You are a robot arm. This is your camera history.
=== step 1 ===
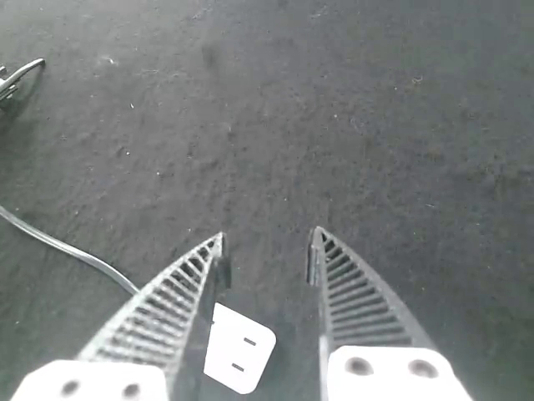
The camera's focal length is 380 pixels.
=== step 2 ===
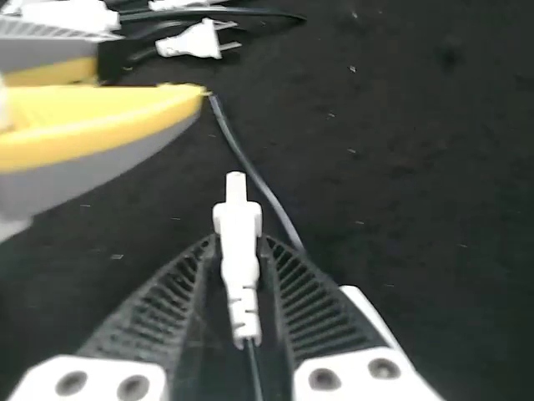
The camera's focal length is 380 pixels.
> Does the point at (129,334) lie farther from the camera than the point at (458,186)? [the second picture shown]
no
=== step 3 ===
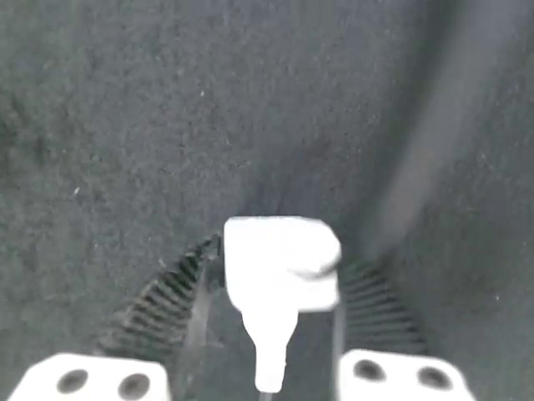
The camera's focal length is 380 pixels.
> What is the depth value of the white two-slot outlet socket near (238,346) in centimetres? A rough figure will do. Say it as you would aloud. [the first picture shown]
eighteen centimetres
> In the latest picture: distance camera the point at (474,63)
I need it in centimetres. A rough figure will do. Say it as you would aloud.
thirteen centimetres
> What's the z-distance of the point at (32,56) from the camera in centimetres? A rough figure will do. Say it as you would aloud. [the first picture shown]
thirty centimetres
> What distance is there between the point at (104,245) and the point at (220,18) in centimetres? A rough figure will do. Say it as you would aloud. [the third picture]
nine centimetres
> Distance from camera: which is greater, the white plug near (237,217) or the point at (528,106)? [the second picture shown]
the point at (528,106)
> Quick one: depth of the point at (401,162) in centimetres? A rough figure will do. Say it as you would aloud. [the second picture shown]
twenty-three centimetres
